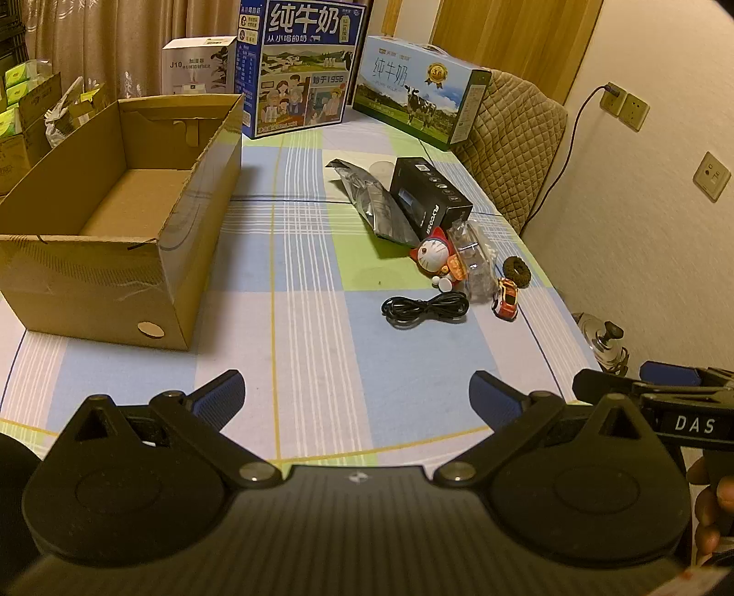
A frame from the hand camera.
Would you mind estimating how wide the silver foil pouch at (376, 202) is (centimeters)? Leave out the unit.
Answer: 4.9
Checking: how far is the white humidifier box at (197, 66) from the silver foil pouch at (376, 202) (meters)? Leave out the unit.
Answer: 0.443
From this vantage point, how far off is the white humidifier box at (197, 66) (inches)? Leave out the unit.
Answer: 18.8
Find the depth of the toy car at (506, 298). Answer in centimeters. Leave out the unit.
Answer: 38.6
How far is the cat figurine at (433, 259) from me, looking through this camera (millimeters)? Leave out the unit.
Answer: 387
